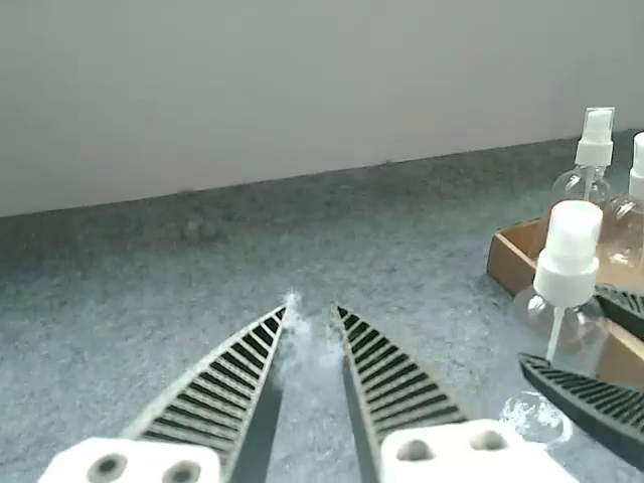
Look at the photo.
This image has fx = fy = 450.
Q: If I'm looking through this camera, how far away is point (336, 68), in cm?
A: 48.1
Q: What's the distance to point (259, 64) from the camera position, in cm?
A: 45.9
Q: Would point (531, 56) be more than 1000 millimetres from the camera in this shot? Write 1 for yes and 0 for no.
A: 0
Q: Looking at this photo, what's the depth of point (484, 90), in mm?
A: 542
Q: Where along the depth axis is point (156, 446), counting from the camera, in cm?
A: 7.6
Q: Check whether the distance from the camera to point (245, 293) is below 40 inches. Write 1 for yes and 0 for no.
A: 1
